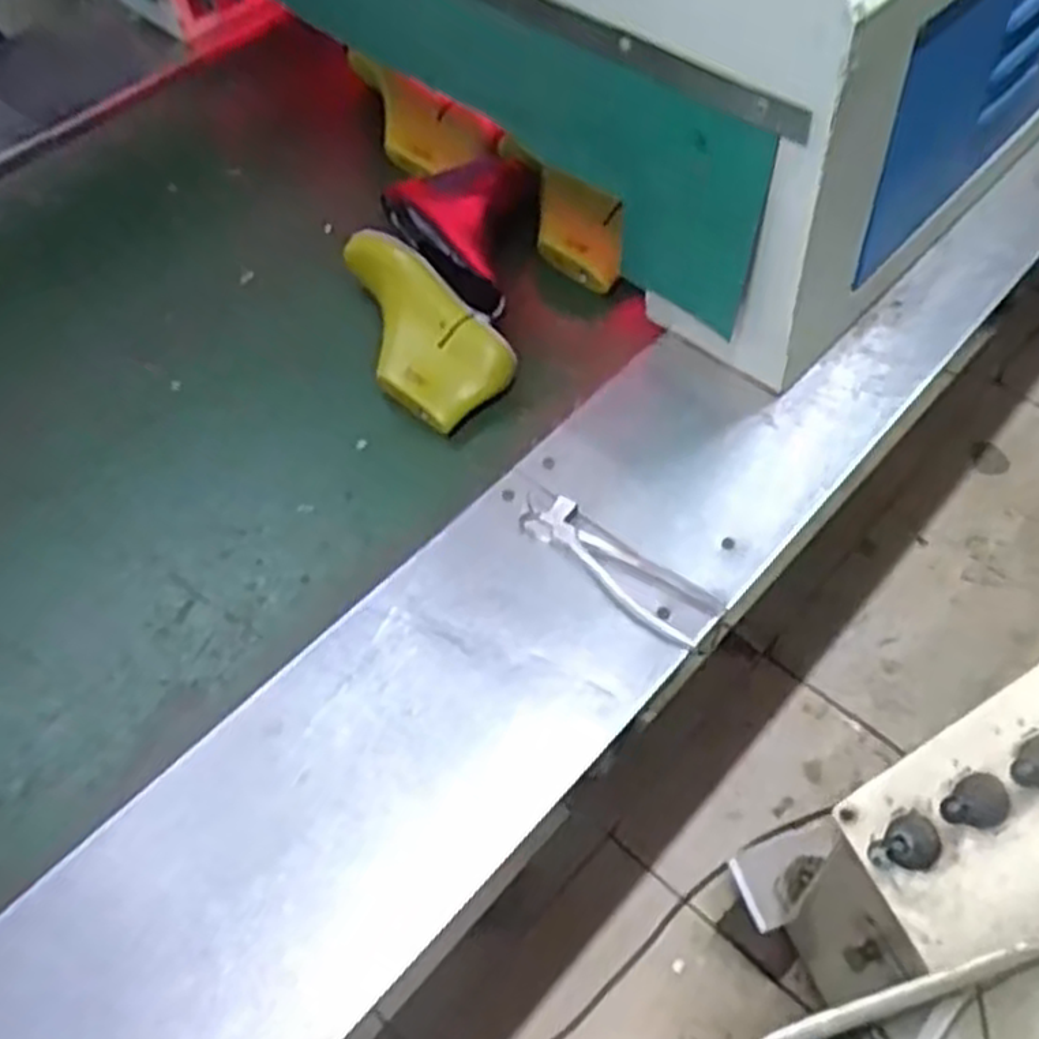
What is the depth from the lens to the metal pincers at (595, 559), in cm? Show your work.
Edges: (526, 508), (711, 633)
Physical size across the view ≈ 18.3 cm
Apparent size = √((711 − 526)² + (633 − 508)²) = 223 px
Focal length ≈ 970 px
Depth = focal length × physical size ÷ apparent size = 970 × 18.3 ÷ 223 = 79.6 cm
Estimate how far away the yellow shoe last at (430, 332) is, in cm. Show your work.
Edges: (347, 241), (506, 390)
Physical size across the view ≈ 21.2 cm
Apparent size = √((506 − 347)² + (390 − 241)²) = 218 px
Depth = focal length × physical size ÷ apparent size = 970 × 21.2 ÷ 218 = 94.3 cm
